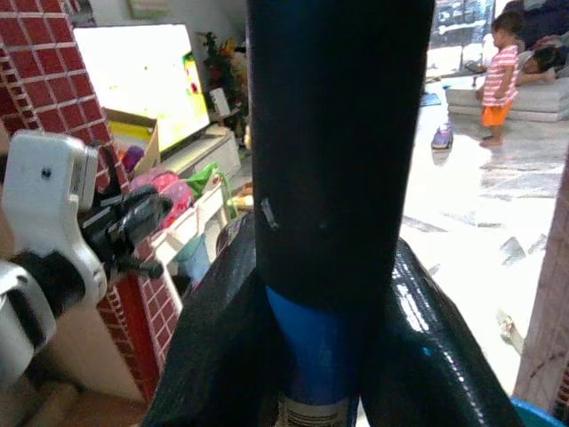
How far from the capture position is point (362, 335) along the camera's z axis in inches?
2.43

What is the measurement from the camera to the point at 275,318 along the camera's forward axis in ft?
0.201

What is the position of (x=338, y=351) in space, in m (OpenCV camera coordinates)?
(0.009, 0.025, 0.062)

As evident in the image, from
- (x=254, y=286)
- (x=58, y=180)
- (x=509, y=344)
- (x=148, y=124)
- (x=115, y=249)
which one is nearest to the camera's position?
(x=254, y=286)

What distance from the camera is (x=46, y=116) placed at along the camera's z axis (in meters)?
0.665

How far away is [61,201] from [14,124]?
56.7cm

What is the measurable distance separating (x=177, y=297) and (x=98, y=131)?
513mm

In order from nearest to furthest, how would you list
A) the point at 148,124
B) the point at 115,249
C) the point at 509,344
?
1. the point at 115,249
2. the point at 509,344
3. the point at 148,124

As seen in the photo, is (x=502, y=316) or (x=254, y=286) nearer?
(x=254, y=286)

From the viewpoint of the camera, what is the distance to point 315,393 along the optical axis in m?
0.067

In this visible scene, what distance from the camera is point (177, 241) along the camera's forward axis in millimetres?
1063

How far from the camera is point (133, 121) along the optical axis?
119.5 cm

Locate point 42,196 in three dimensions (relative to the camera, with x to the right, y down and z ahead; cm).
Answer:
(-14.9, -0.8, 22.1)

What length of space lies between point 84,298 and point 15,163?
98 millimetres

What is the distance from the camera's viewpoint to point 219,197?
126.8 cm

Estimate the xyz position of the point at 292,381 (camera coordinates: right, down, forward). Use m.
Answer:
(0.002, 0.032, 0.066)

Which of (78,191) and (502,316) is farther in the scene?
(502,316)

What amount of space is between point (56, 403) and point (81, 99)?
80.6 cm

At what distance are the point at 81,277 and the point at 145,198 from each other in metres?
0.095

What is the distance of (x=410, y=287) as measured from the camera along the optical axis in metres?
0.062

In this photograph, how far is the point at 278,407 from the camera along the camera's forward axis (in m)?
0.070

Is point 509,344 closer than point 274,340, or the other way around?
point 274,340

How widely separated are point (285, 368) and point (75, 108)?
810 mm
